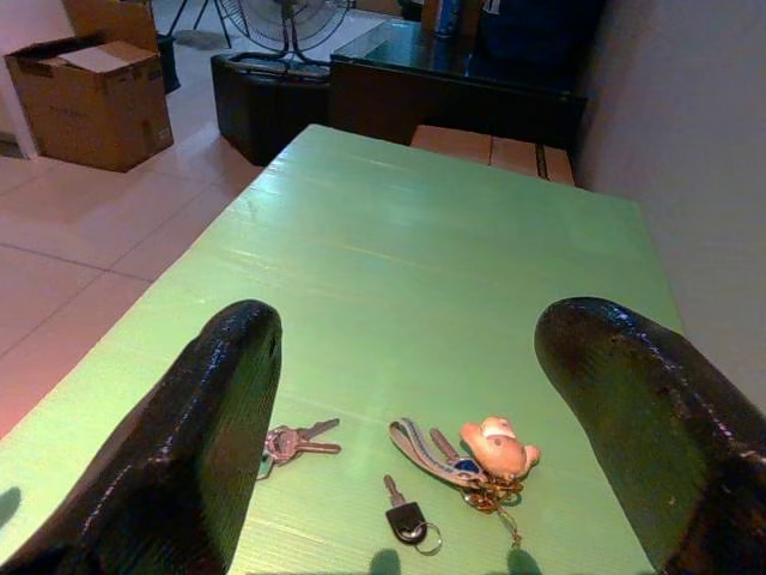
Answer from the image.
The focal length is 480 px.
For this image, determine the depth of the small black-headed key. I need it in inches. -> 10.3 in
Give your best guess for how wide the peach charm is. I need it in inches. -> 1.6 in
Distance of the peach charm from the lens? I need it in inches. -> 10.9 in
Roughly how far is the peach charm from the small black-headed key in the actual scene? I need it in inches. -> 2.5 in
